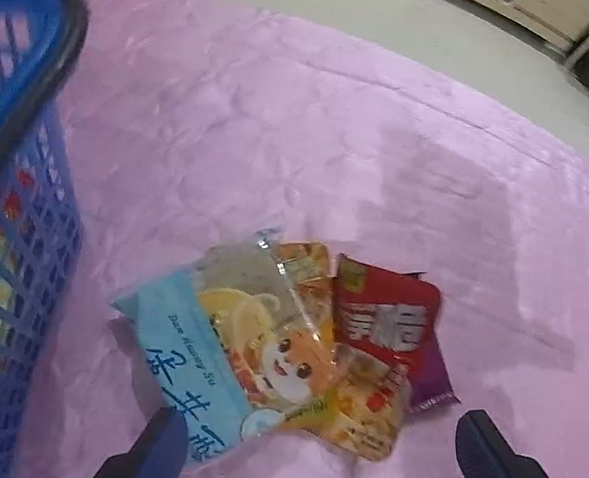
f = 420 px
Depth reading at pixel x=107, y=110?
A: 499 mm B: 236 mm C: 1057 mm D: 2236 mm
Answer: B
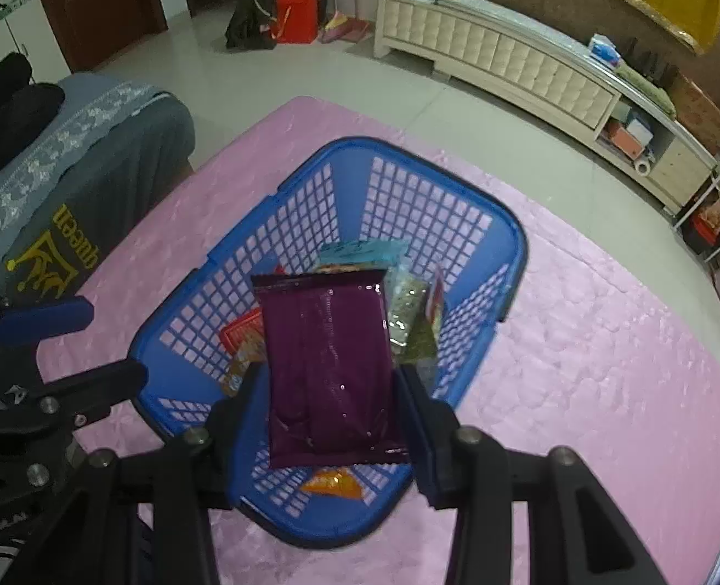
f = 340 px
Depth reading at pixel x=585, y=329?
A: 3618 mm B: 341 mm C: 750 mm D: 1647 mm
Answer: B
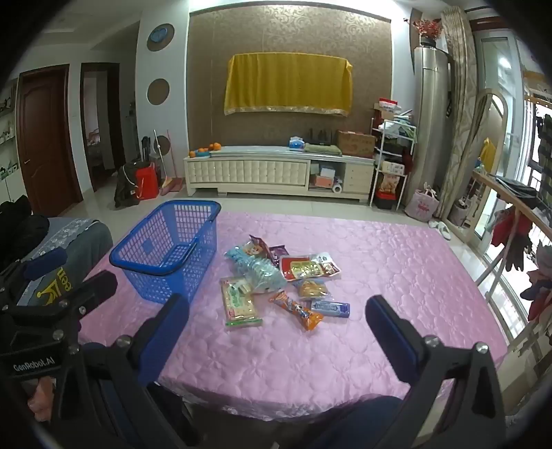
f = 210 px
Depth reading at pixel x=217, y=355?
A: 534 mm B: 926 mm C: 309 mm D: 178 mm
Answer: C
